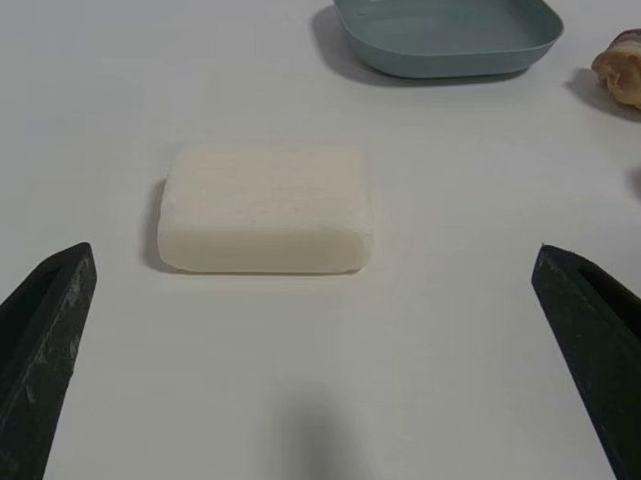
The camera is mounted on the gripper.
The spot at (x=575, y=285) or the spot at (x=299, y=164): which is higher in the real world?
spot at (x=575, y=285)
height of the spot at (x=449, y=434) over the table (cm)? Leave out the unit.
0.0
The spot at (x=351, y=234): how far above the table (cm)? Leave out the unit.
2.1
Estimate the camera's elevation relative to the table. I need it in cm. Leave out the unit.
17.5
